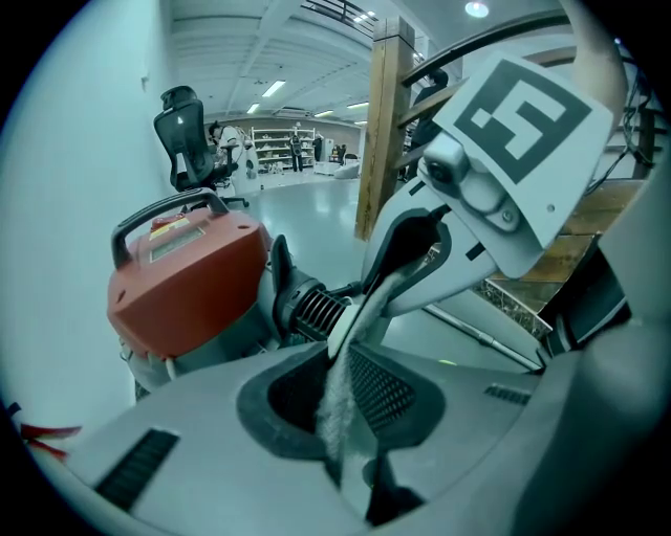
Query: What's the z-distance of the surface at (230, 230) from the camera?
[A] 13.3 cm
[B] 7.0 cm
[C] 47.5 cm
[D] 25.1 cm
Result: [A]
Query: What's the z-distance of the surface at (225, 223) from the camera?
[A] 7.3 cm
[B] 14.9 cm
Result: [B]
Query: What's the z-distance of the surface at (329, 147) from the camera?
[A] 4138.5 cm
[B] 496.9 cm
[C] 2041.7 cm
[D] 1007.3 cm
Result: [B]
Query: What's the z-distance of the surface at (318, 224) from the camera?
[A] 119.0 cm
[B] 194.6 cm
Result: [A]
